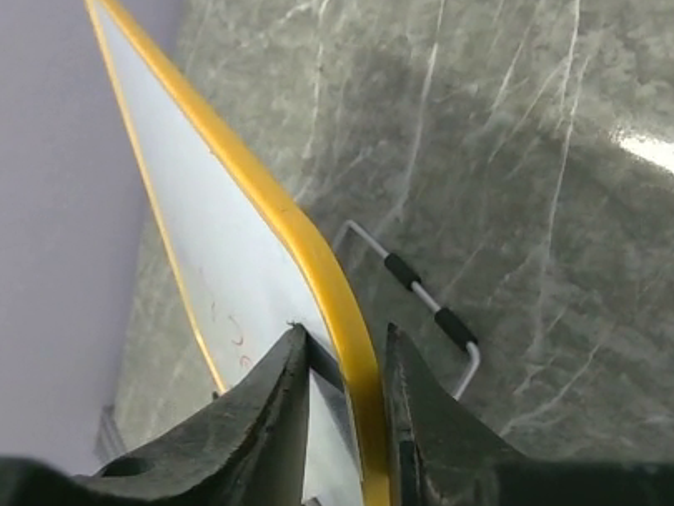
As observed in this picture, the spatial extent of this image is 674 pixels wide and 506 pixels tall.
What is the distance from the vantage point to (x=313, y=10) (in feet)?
1.622

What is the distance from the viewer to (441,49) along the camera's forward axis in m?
0.368

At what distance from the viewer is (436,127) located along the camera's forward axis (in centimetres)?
36.8

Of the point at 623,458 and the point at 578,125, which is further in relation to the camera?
the point at 578,125

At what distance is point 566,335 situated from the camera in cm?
28.6

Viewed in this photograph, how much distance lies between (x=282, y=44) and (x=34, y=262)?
446 mm

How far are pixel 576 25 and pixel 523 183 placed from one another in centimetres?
7.5

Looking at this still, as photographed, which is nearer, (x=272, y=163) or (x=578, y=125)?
(x=578, y=125)

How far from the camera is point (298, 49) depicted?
509 millimetres

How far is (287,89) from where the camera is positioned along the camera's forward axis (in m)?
0.521

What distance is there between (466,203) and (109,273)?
0.613 metres

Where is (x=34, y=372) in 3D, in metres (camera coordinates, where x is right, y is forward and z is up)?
(-0.382, 0.842, -0.150)

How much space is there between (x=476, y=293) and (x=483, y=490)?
30.9 cm

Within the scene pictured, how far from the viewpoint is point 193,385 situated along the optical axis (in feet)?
2.127

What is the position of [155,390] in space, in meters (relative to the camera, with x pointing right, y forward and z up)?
(-0.204, 0.746, -0.155)

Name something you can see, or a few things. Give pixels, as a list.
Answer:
- wire stand (453, 327)

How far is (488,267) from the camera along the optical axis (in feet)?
1.078

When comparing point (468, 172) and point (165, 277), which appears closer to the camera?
point (468, 172)
